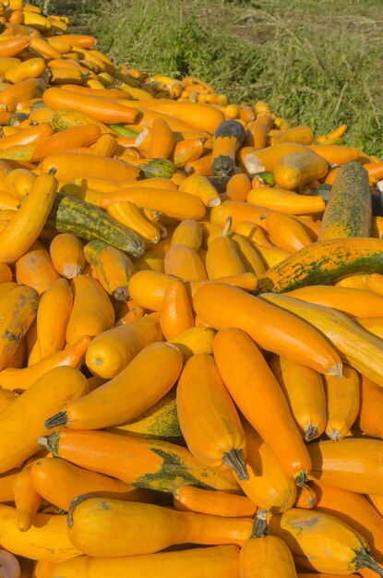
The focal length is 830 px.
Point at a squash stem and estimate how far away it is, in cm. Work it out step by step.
Location: (75, 505)
Endpoints: (66, 521), (89, 493)
Size in the image = sqrt((89 - 66)^2 + (521 - 493)^2) = 36 px
Physical size: about 4.4 cm
Depth = focal length * physical size / size in the image = 830 * 4.4 / 36 = 101.4 cm
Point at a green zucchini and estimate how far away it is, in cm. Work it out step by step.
Location: (92, 224)
Endpoints: (53, 207), (144, 247)
Size in the image = sqrt((144 - 53)^2 + (247 - 207)^2) = 99 px
Physical size: about 18.3 cm
Depth = focal length * physical size / size in the image = 830 * 18.3 / 99 = 153.4 cm
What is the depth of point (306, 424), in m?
1.072
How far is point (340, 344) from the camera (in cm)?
114.6
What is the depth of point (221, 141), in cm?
202.2
